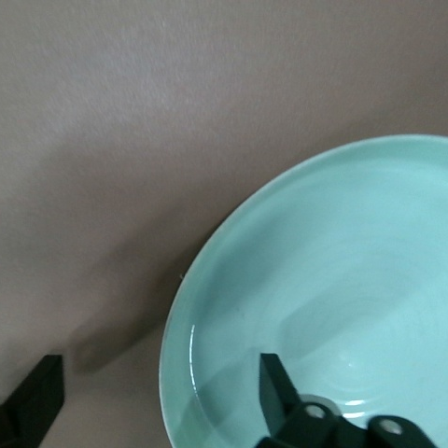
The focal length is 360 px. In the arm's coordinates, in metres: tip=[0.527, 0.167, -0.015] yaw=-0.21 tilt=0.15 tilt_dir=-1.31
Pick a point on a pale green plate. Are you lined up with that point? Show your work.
Pale green plate: pixel (343, 271)
Going straight down, the gripper lands at: (161, 364)
Offset right in the picture ≈ 0.078 m
Offset up in the picture ≈ 0.044 m
Picture right, in the arm's axes = (cos(yaw), sin(yaw)) = (cos(-0.21), sin(-0.21)) = (0.978, -0.208)
Picture up, in the arm's axes = (-sin(yaw), cos(yaw)) = (0.208, 0.978)
Move = offset right · picture right + offset up · picture up = 0.078 · (0.978, -0.208) + 0.044 · (0.208, 0.978) = (0.085, 0.027) m
Goal = tip + move = (0.527, 0.167) + (0.085, 0.027) = (0.612, 0.194) m
Distance to move = √(0.085² + 0.027²) = 0.089 m
Lined up (within 0.02 m)? 0.089 ≥ 0.02, so no
